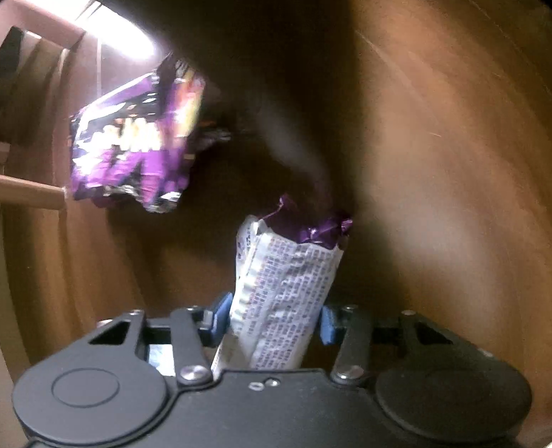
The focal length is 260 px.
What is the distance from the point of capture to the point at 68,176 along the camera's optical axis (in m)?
0.269

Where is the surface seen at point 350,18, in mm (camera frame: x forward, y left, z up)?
(166, -63, 173)

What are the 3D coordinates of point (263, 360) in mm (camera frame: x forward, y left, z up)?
(108, 6, -62)

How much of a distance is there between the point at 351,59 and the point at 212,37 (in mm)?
138

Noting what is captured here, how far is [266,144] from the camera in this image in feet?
0.599

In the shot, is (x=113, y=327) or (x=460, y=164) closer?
(x=113, y=327)

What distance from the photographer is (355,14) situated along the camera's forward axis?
0.538ft

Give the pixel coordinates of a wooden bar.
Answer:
[30,195]

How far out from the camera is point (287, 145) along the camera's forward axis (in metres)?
0.178

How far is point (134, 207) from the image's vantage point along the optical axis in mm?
220

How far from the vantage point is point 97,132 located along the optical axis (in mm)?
178

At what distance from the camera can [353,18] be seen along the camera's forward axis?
16.5cm

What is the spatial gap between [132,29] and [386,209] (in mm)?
393

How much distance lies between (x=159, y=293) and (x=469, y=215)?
24.7cm

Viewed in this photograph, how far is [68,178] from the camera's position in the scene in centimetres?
26.9

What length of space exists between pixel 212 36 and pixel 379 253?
24.4 cm

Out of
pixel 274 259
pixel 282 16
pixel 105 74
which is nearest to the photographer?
pixel 274 259

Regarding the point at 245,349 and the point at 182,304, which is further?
the point at 182,304

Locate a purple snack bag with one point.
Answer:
(136, 145)
